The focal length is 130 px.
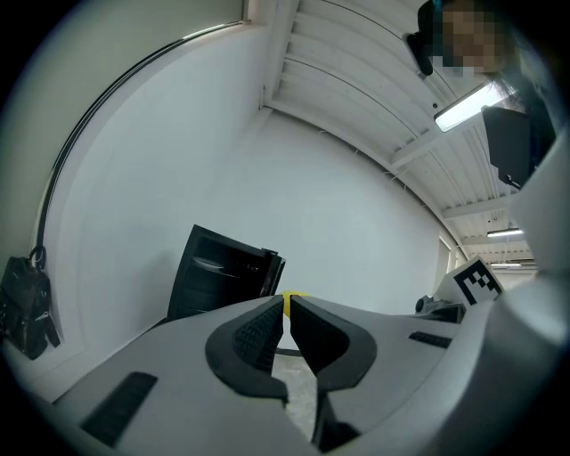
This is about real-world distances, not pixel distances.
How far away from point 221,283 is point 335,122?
223.3 cm

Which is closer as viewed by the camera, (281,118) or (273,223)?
(273,223)

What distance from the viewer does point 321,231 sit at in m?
1.40

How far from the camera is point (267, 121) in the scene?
146.6cm

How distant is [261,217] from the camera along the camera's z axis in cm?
127.4

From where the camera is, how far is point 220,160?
114.8cm

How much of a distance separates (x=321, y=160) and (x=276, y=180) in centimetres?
65.0

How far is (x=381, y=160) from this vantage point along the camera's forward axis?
1615mm

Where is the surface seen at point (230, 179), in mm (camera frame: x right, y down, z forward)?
(-550, -486, 1242)

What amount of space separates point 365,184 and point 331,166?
55.1cm

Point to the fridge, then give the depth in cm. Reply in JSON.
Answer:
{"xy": [222, 278], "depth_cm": 77.9}

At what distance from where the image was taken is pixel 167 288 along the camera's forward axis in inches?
34.21

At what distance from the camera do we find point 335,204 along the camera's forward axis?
1478mm

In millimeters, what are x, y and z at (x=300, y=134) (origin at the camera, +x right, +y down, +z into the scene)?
(197, -1228, 1536)

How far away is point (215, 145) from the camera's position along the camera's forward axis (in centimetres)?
94.9

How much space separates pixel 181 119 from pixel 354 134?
6.526 ft

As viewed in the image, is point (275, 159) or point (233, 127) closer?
point (233, 127)
